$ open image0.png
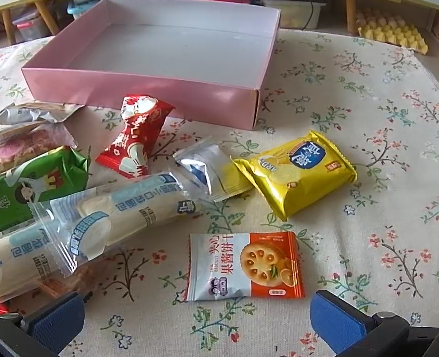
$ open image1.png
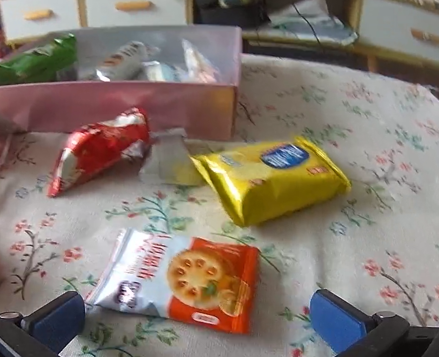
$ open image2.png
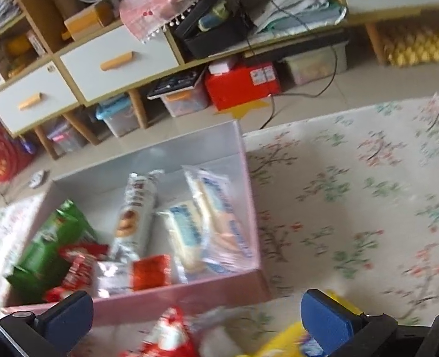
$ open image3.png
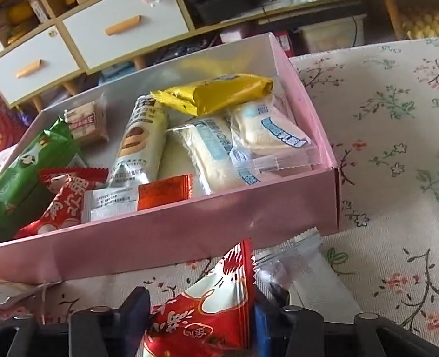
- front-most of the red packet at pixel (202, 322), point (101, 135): the red packet at pixel (202, 322)
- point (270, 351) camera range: 86 mm
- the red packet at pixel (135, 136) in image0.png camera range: 266 mm
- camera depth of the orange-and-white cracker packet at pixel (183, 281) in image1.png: 144 mm
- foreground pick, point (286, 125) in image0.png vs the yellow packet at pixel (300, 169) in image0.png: the yellow packet at pixel (300, 169) in image0.png
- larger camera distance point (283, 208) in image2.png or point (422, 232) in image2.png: point (283, 208) in image2.png
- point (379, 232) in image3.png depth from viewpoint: 165 mm
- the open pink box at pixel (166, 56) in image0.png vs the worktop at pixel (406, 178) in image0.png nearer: the worktop
